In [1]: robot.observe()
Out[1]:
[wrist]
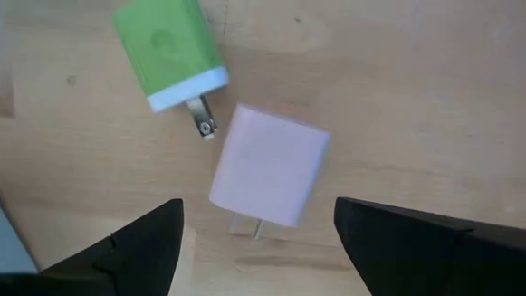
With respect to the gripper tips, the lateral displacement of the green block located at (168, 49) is 1.3 in to the left.
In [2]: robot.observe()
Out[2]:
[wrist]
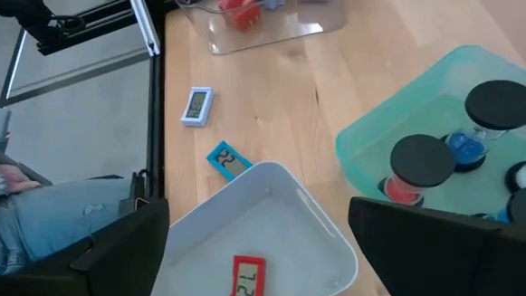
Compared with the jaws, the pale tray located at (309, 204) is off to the right.
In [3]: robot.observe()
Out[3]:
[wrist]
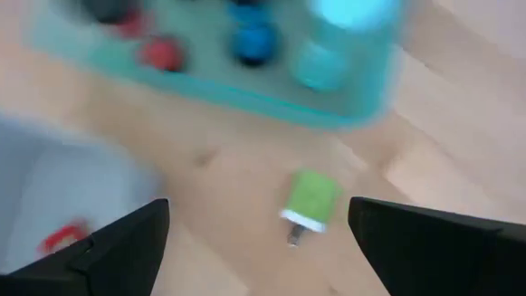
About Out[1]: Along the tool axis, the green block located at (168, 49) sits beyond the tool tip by 0.7 in.
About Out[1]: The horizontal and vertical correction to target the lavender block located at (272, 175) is 0.2 in to the right and 0.3 in up.
